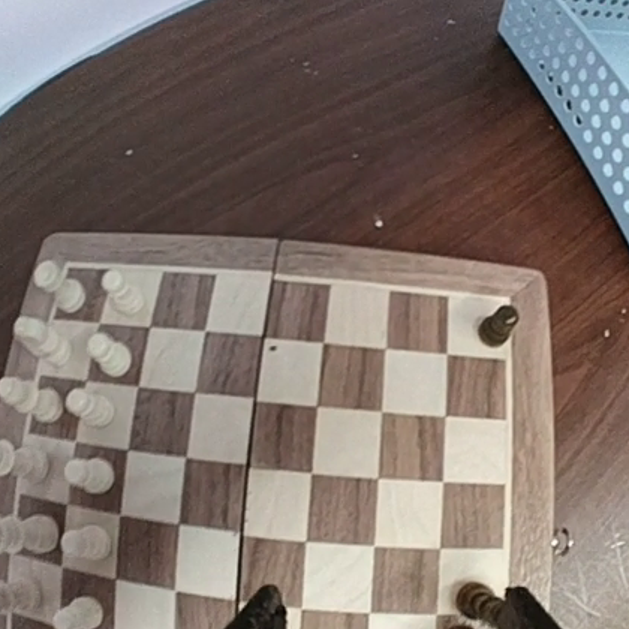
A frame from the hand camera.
Prompt: Gripper pointing at the board near <348, 442> with under 0.023 meters of offset from its axis? Answer yes or no.
Response: no

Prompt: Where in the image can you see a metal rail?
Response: not in view

